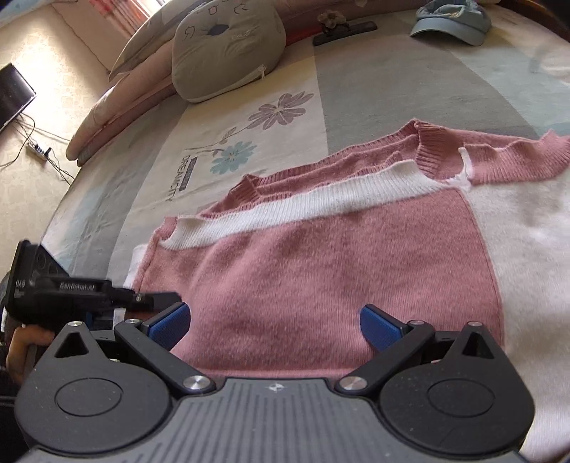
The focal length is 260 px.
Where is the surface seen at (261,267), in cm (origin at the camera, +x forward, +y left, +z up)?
(19.2, 1.0, -1.6)

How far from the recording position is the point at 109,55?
167.5 centimetres

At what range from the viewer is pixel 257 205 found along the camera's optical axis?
250 millimetres

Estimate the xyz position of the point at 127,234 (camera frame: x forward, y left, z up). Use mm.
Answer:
(369, 233, 16)

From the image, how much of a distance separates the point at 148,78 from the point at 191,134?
1.707 ft

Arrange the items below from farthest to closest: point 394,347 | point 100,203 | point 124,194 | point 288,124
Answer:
point 100,203 > point 124,194 > point 288,124 > point 394,347

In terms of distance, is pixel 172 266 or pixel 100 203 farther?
pixel 100 203

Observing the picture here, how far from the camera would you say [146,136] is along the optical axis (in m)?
0.627

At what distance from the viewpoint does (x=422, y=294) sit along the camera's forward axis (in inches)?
5.20

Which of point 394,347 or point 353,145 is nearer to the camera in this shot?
point 394,347

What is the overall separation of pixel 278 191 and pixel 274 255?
0.299 ft

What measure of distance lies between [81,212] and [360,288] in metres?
0.758

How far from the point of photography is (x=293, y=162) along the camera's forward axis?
28.2 cm

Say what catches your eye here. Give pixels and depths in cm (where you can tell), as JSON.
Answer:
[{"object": "power strip", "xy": [39, 151]}, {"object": "blue cap", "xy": [452, 21]}, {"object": "grey cushion", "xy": [228, 46], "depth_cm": 46.4}, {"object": "flowered bedspread", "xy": [278, 110], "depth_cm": 36.6}]

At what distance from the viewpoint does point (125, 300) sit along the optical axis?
7.48 inches

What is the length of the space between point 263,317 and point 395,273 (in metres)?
0.089

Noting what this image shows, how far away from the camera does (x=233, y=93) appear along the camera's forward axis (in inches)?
19.51

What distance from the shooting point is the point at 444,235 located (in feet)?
0.465
